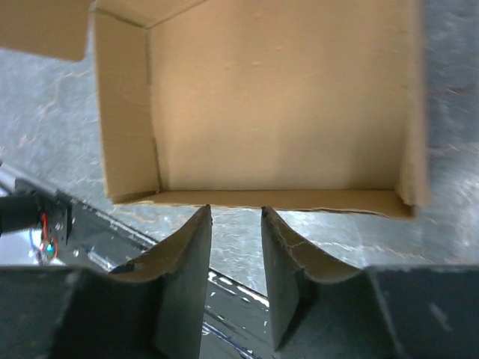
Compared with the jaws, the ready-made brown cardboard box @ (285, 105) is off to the right.
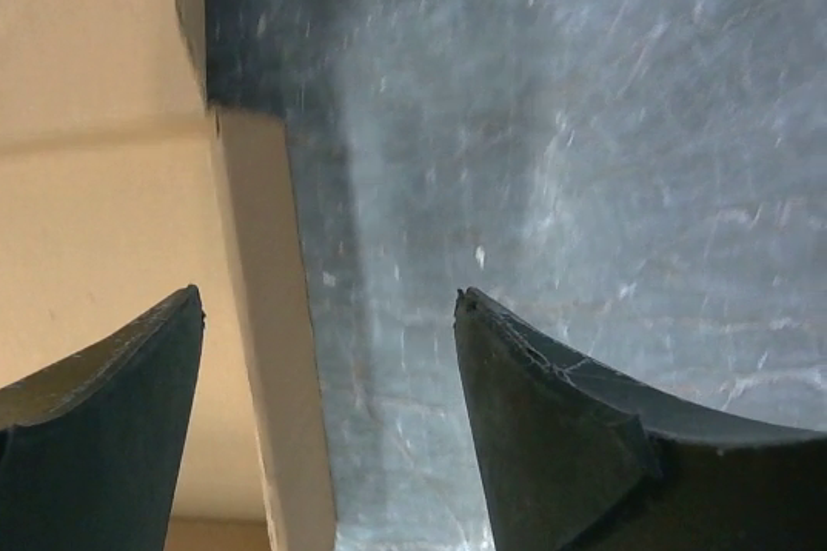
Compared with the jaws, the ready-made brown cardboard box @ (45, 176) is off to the left.
